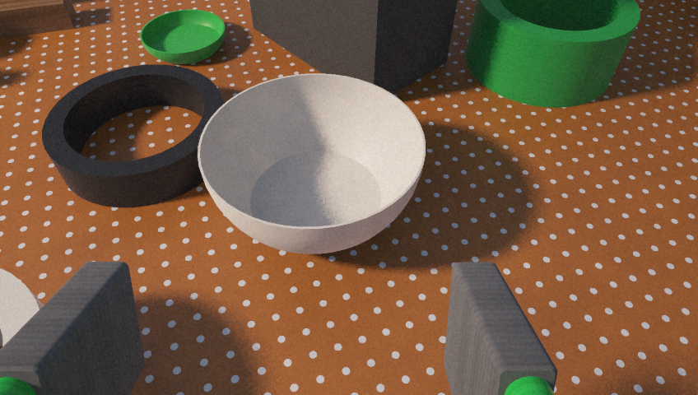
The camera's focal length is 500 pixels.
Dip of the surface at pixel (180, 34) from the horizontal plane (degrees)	0
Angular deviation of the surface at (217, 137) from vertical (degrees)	10
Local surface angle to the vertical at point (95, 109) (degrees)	0
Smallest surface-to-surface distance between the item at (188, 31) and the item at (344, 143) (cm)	10.6
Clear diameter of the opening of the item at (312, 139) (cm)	10.3
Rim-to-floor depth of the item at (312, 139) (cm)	4.0
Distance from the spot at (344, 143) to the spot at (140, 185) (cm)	11.1
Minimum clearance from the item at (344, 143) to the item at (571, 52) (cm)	10.0
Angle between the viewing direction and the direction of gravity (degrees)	41
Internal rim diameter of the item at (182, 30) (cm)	5.7
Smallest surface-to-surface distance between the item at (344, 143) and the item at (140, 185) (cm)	1.5
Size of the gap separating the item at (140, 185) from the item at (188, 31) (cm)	2.9
